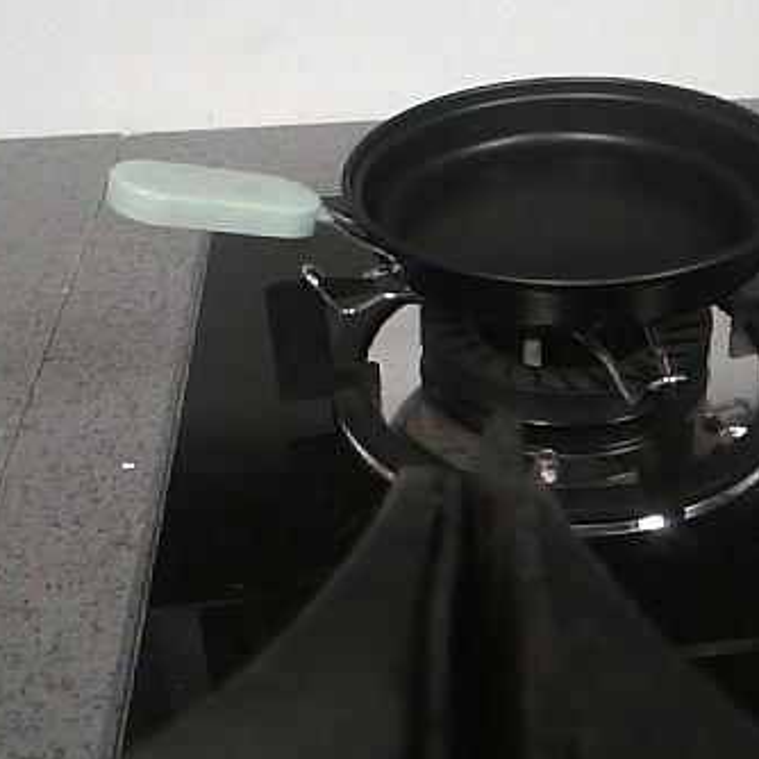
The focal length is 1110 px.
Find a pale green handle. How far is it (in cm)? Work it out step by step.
Location: (153, 192)
Opposite edges: (107, 186), (319, 212)
Size in the image = √((319 − 107)² + (212 − 186)²) = 214 px
True size ≈ 6.4 cm
Distance from the camera = focal length × true size ÷ size in the image = 1110 × 6.4 ÷ 214 = 33.2 cm
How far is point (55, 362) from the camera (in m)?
0.461
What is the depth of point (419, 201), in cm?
42.7
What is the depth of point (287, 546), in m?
0.366
